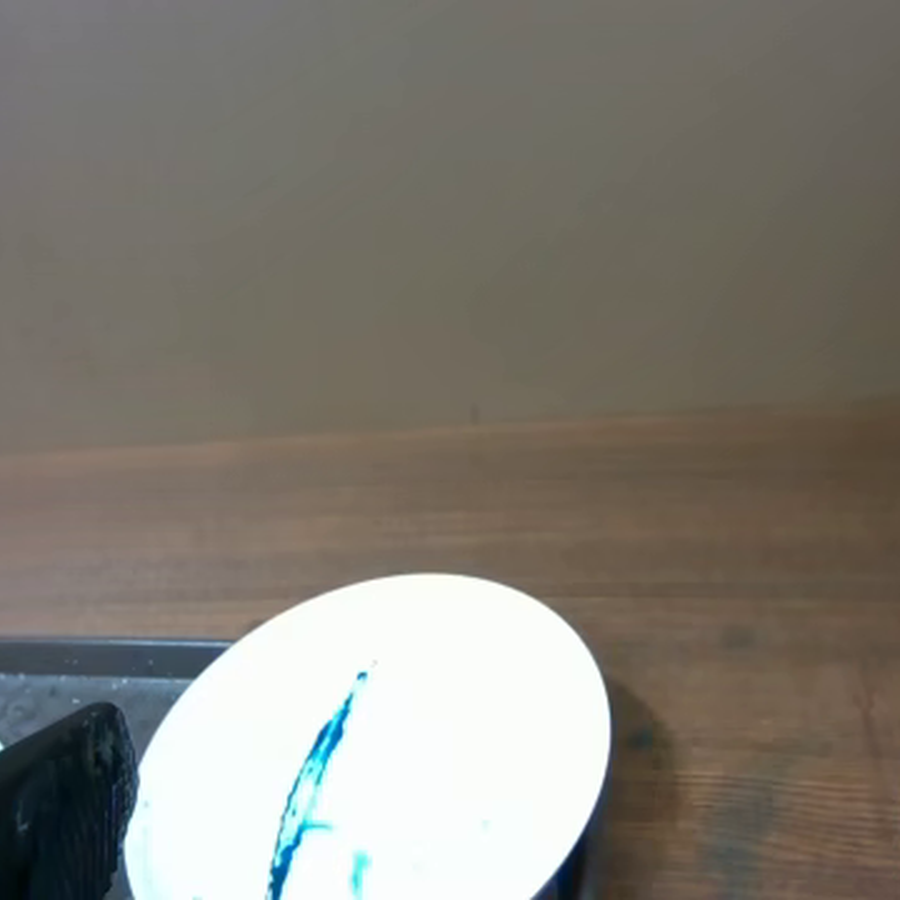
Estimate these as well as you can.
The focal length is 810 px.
Say how far the tool tip is from the plate seen at column 378, row 753. Answer in a sentence. -> Measured at the fingertips, my distance to the plate seen at column 378, row 753 is 269 mm.
